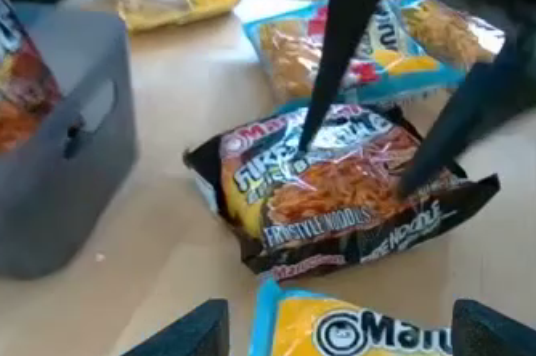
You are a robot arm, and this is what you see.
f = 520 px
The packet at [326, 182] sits 0.16 m from the gripper's fingertips.
